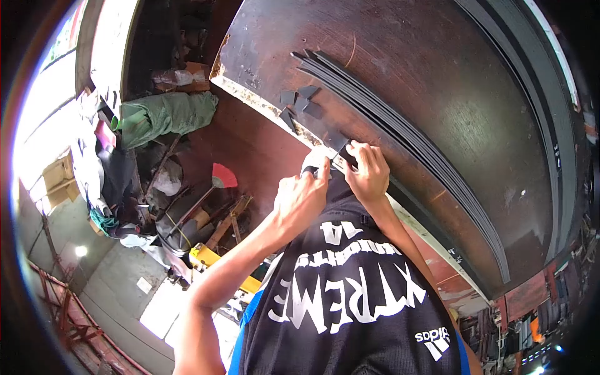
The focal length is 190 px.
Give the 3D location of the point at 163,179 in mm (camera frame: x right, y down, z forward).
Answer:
(-1762, -99, 1803)

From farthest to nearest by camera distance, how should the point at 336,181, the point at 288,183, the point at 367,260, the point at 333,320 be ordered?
the point at 336,181
the point at 288,183
the point at 367,260
the point at 333,320

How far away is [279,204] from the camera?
0.30 metres

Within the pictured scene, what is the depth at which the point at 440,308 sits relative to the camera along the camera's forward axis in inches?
7.58

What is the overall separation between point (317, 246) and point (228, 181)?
5.024ft

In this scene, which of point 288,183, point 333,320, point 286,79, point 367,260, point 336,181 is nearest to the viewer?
point 333,320

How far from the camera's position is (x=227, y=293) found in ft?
0.85

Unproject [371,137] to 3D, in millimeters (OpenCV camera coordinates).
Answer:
(126, -105, 375)

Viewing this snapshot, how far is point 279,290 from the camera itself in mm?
236

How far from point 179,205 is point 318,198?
2360mm

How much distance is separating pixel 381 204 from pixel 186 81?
4.494ft

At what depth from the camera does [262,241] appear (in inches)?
10.98

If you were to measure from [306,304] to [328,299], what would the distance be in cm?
2.9

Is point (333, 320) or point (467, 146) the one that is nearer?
point (333, 320)

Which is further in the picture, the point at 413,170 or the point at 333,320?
the point at 413,170

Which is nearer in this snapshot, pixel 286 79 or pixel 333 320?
pixel 333 320

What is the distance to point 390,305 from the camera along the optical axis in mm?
186

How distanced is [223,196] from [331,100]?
66.68 inches

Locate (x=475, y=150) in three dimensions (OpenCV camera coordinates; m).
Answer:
(0.365, -0.083, 0.302)

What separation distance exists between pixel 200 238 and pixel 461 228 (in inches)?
64.83

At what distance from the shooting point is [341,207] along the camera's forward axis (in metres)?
0.44

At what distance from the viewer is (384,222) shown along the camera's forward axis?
36.3 centimetres

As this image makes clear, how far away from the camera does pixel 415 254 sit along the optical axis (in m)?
0.34
